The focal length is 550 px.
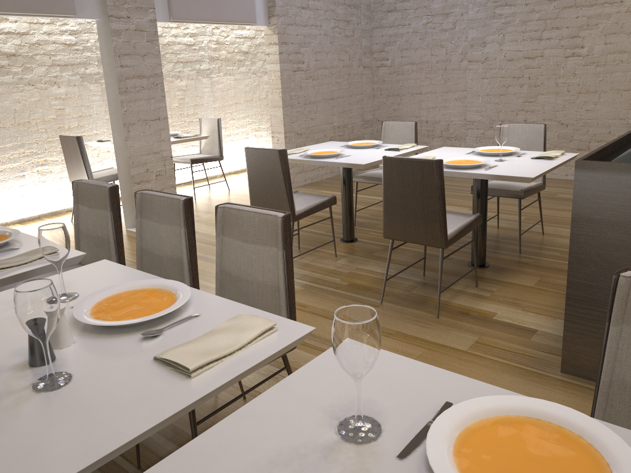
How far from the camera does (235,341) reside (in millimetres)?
1308

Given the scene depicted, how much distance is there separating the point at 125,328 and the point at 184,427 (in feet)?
3.27

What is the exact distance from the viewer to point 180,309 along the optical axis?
1.54 meters

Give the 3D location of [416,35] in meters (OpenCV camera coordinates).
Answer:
(1.35, -2.39, 7.31)

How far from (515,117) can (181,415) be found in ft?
21.1

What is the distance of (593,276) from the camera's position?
2.32 m

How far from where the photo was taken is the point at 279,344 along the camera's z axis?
4.31 ft

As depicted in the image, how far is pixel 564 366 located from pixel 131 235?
12.8 feet

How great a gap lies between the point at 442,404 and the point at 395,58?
705cm

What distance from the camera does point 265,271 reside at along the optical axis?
202cm

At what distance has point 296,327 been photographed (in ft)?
4.59

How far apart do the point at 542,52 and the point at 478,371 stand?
4985mm

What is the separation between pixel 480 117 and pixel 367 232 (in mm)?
3088

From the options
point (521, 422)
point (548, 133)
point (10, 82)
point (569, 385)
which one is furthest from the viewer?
point (548, 133)

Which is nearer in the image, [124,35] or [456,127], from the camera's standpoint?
[124,35]

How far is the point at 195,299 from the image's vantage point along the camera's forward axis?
1607 mm

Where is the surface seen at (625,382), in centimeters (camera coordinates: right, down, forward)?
(74, 40, 129)

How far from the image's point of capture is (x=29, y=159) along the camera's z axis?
5772 millimetres

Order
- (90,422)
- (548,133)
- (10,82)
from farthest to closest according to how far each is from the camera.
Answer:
1. (548,133)
2. (10,82)
3. (90,422)

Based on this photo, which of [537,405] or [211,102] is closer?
[537,405]

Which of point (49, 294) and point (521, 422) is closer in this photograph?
point (521, 422)

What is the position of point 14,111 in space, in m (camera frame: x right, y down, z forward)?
(-3.09, -1.04, 5.60)

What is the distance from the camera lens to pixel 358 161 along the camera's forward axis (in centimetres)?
387
